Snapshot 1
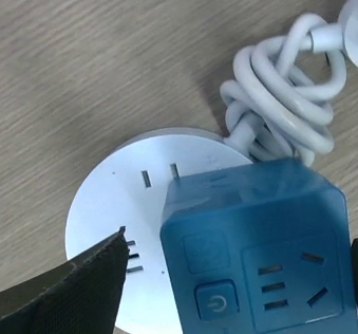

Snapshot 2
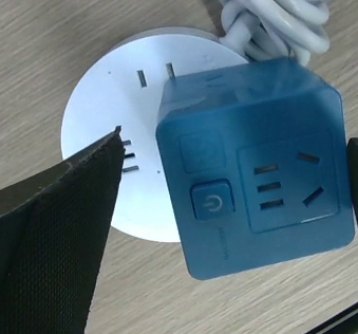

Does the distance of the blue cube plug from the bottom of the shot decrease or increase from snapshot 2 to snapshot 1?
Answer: Decrease
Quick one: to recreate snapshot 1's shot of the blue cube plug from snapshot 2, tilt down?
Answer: No
